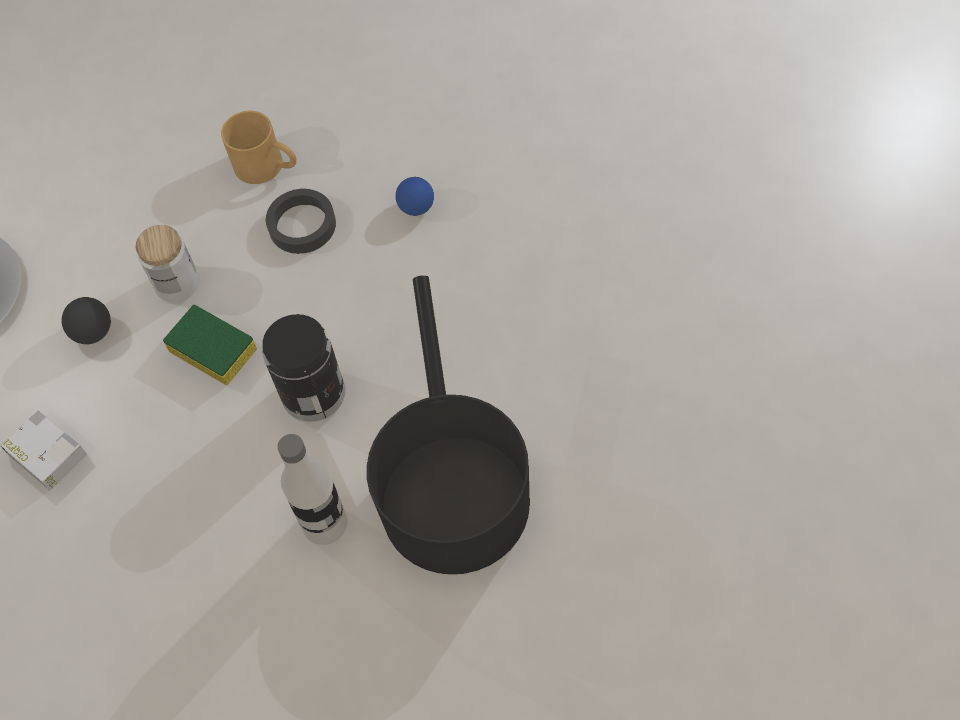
nearer the camera? the sponge at (210, 344) or the bottle at (311, 492)
Answer in a sentence. -> The bottle sits closer.
Depth reading at the box at (43, 450)? A rough figure will do. Tell me briefly. -> Close to 1.8 m.
I want to know how far the jar at (303, 367) is from the camera. A rough figure will do. Answer in a sentence. -> The depth is 1.7 m.
Depth estimate for the point at (182, 251), please. A rough figure will do. Tell me briefly. -> About 1.9 m from the camera.
Checking: how far is the point at (6, 177) from my camera right now? A rough figure will do. Answer in a sentence. -> That's 2.1 m.
